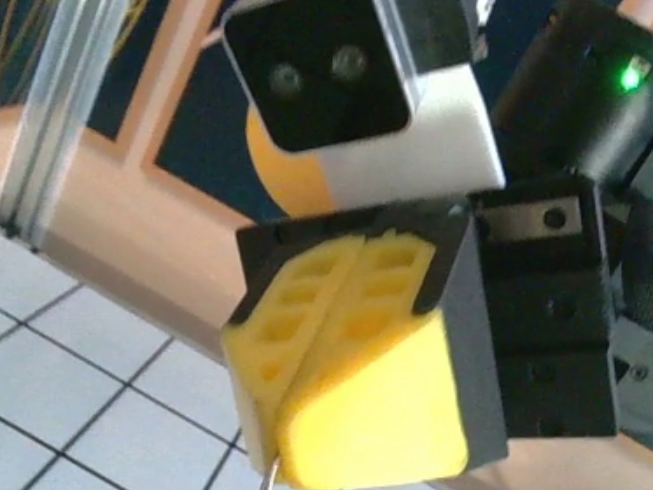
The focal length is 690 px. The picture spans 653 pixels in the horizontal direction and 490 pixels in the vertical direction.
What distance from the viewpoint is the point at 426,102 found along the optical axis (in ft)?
0.604

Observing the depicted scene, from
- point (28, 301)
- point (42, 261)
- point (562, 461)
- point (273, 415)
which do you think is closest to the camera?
point (273, 415)

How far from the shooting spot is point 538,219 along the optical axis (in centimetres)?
18.0

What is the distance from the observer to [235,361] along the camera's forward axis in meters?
0.139

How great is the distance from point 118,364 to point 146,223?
18.9 centimetres

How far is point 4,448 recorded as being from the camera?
0.462 meters

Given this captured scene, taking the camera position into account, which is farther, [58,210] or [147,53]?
[58,210]

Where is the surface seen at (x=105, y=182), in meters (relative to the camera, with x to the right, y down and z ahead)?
(-0.226, -0.063, 0.726)

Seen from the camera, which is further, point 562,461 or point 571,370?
point 562,461

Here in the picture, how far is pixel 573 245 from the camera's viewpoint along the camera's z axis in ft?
0.586

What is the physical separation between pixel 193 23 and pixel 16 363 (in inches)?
13.39

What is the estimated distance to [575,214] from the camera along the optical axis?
17.6 cm

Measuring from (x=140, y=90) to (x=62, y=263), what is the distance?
0.194 m

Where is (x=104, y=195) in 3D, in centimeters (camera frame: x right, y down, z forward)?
(-23.0, -5.1, 73.0)

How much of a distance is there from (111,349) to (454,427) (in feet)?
1.706

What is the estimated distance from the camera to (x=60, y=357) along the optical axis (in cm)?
56.4

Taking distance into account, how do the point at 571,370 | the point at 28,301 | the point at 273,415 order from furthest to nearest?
the point at 28,301
the point at 571,370
the point at 273,415

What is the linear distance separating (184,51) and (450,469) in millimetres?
603

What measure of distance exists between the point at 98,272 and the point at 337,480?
25.88 inches

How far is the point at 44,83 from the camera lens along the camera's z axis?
2.198 ft

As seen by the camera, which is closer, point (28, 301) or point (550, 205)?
point (550, 205)

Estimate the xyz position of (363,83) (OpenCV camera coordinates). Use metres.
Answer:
(0.009, -0.040, 0.174)

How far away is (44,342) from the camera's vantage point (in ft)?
1.875
